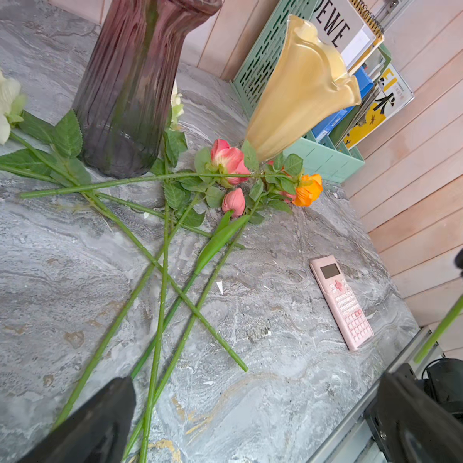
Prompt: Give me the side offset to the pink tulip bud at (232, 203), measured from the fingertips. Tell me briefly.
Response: Probably 35 mm to the left.

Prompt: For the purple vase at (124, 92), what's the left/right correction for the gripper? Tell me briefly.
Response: Estimate: 130 mm to the left.

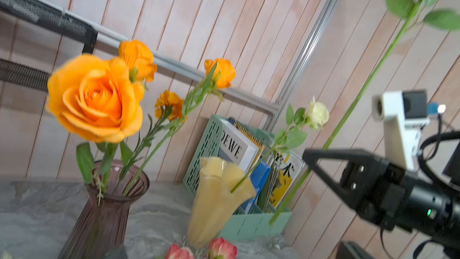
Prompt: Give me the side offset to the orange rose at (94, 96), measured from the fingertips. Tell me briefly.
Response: Probably 119 mm to the left.

